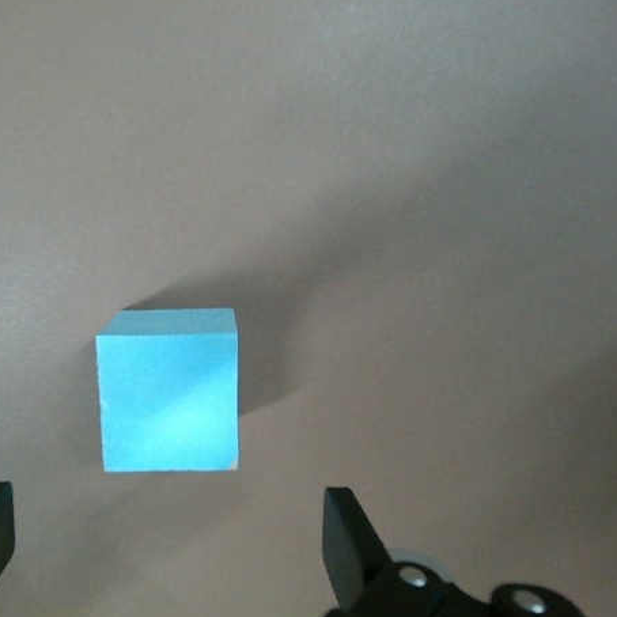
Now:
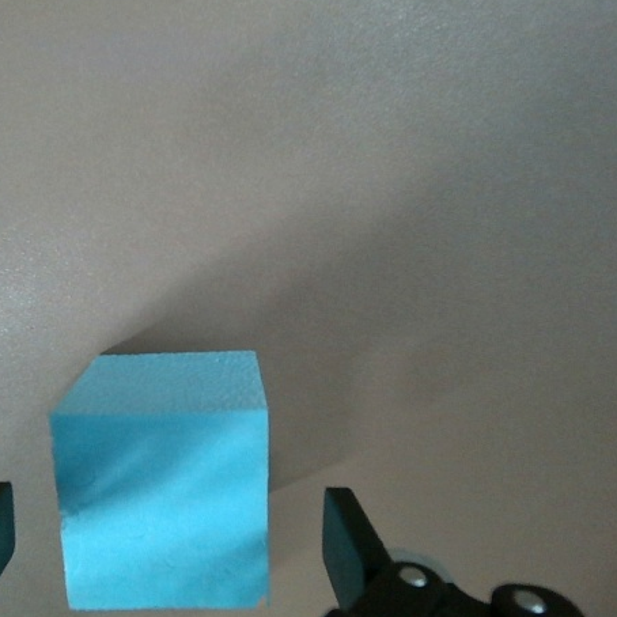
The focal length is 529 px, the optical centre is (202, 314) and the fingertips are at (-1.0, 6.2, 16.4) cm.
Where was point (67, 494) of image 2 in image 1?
[106, 389]
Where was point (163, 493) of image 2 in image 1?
[168, 389]
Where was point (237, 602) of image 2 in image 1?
[216, 467]
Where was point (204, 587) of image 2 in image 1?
[194, 456]
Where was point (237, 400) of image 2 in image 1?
[218, 330]
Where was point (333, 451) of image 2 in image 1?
[291, 384]
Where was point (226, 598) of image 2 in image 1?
[209, 464]
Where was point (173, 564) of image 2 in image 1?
[174, 440]
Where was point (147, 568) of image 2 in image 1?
[157, 443]
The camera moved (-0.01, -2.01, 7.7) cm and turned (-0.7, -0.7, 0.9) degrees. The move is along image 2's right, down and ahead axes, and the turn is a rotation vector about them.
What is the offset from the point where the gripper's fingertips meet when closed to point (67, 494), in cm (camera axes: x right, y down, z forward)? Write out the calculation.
In image 1: (106, 389)
Lens distortion: small
Without the rotation = (106, 389) rotated by (0.7, 0.7, -0.9) degrees = (114, 384)
Disparity in y = 384 - 494 = -110 px
Pixels from centre = 384 - 314 = 70 px
Depth = (focal length · move down - pixels from centre · move ahead) / disparity = (529 · (-2.01) - 70 · 7.7) / (-110) = (-1063.29 - 539) / (-110) = -1602.29 / (-110) = 14.6 cm
Right of the camera = (x - centre x) · depth / focal length = (67 - 202) · 14.6 / 529 = -3.7 cm
Down from the camera = (y - centre y) · depth / focal length = (494 - 314) · 14.6 / 529 = 5.0 cm
From the fingertips = (right, down, depth) - fingertips = (-3.7, 5.0, 14.6) - (-1.0, 6.2, 16.4) = (-2.7, -1.2, -1.8) cm
Would the fingertips close on that exact spot? maybe
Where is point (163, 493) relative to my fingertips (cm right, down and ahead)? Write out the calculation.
In image 1: (168, 389)
Lens distortion: small
Without the rotation = (168, 389) rotated by (0.7, 0.7, -0.9) degrees = (176, 383)
Disparity in y = 383 - 493 = -110 px
Pixels from centre = 383 - 314 = 69 px
Depth = (focal length · move down - pixels from centre · move ahead) / disparity = (529 · (-2.01) - 69 · 7.7) / (-110) = (-1063.29 - 531.3) / (-110) = -1594.59 / (-110) = 14.5 cm
Right of the camera = (x - centre x) · depth / focal length = (163 - 202) · 14.5 / 529 = -1.1 cm
Down from the camera = (y - centre y) · depth / focal length = (493 - 314) · 14.5 / 529 = 4.9 cm
From the fingertips = (right, down, depth) - fingertips = (-1.1, 4.9, 14.5) - (-1.0, 6.2, 16.4) = (-0.1, -1.3, -1.9) cm
Would the fingertips close on that exact spot? maybe
